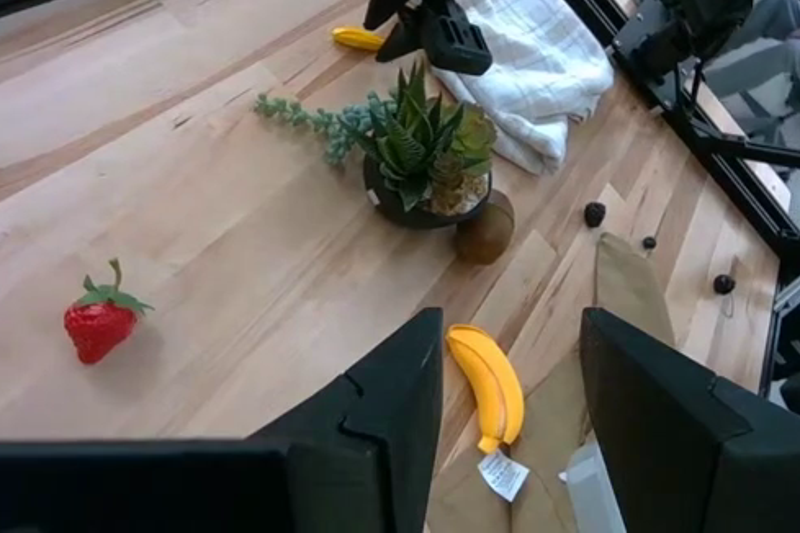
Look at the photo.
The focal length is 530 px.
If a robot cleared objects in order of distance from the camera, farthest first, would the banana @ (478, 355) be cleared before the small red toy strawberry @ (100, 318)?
yes

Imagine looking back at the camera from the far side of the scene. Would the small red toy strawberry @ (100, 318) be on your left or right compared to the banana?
right

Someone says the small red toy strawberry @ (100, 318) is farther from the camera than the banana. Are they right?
no

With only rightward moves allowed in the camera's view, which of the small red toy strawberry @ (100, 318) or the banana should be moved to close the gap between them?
the small red toy strawberry

